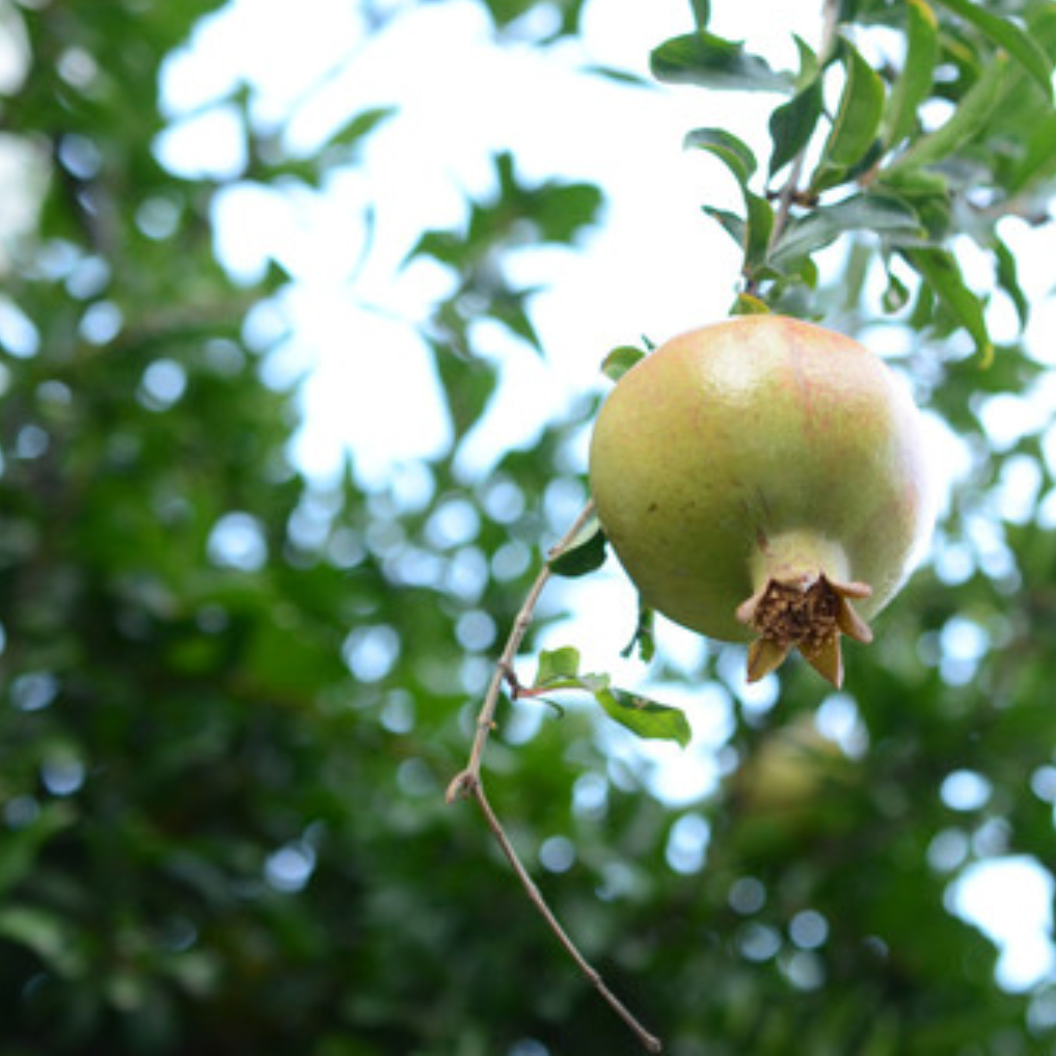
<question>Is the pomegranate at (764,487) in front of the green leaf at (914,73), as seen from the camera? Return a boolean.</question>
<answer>true</answer>
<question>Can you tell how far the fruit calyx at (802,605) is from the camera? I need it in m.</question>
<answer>roughly 0.497 meters</answer>
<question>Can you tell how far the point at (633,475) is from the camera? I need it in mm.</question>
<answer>roughly 490 millimeters</answer>
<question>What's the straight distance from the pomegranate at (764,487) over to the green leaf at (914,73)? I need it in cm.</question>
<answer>roughly 15.2 centimeters</answer>
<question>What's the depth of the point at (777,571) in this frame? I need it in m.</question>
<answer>roughly 0.490 meters</answer>
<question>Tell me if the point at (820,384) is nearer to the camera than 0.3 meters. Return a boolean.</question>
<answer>false</answer>
